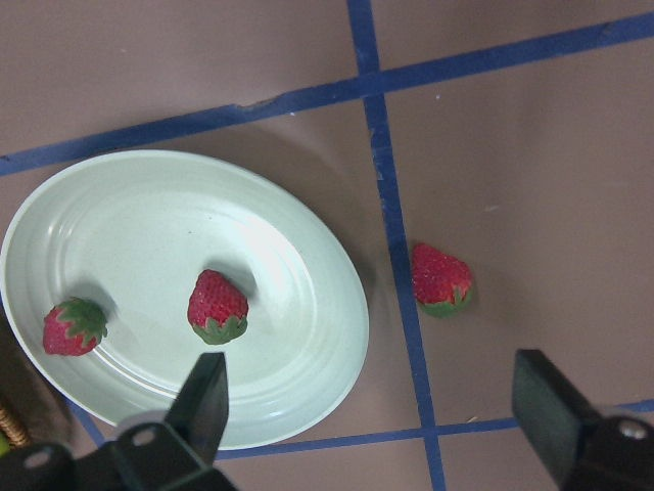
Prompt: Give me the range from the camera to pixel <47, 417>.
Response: 13.3 in

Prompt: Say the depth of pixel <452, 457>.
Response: 13.4 in

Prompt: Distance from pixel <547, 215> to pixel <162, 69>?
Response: 7.8 in

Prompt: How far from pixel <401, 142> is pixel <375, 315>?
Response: 4.1 in

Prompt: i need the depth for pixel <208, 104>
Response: 8.7 in

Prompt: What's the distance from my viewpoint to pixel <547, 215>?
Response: 9.5 in

